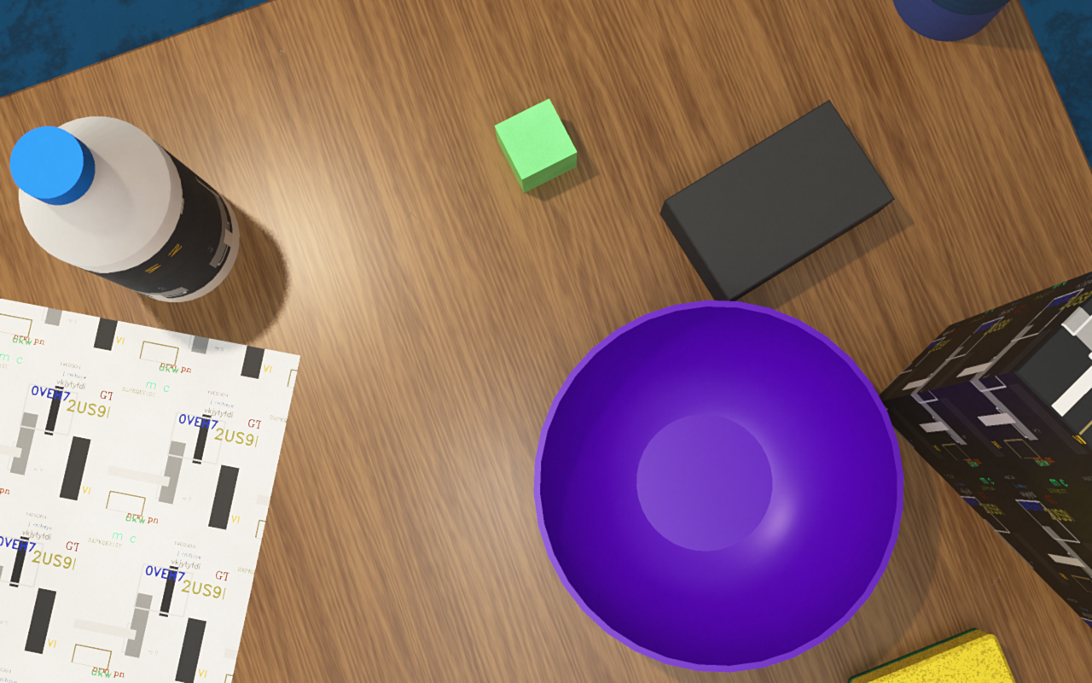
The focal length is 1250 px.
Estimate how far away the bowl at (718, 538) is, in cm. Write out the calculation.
Physical size ≈ 17.6 cm
Edge pixels: (718, 300), (718, 671)
Size in the image = 671 - 300 = 371 px
Depth = focal length * physical size / size in the image = 1250 * 17.6 / 371 = 59.3 cm
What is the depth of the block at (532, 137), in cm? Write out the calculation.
Physical size ≈ 3.8 cm
Edge pixels: (520, 113), (553, 178)
Size in the image = sqrt((553 - 520)^2 + (178 - 113)^2) = 73 px
Depth = focal length * physical size / size in the image = 1250 * 3.8 / 73 = 65.1 cm
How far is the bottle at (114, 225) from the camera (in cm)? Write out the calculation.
Physical size ≈ 6.5 cm
Edge pixels: (94, 273), (152, 139)
Size in the image = sqrt((152 - 94)^2 + (273 - 139)^2) = 146 px
Depth = focal length * physical size / size in the image = 1250 * 6.5 / 146 = 55.7 cm
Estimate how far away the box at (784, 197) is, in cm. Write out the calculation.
Physical size ≈ 10.4 cm
Edge pixels: (687, 258), (862, 150)
Size in the image = sqrt((862 - 687)^2 + (258 - 150)^2) = 206 px
Depth = focal length * physical size / size in the image = 1250 * 10.4 / 206 = 63.1 cm
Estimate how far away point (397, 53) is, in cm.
68.8
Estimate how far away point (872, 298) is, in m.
0.671
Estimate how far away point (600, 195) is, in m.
0.679
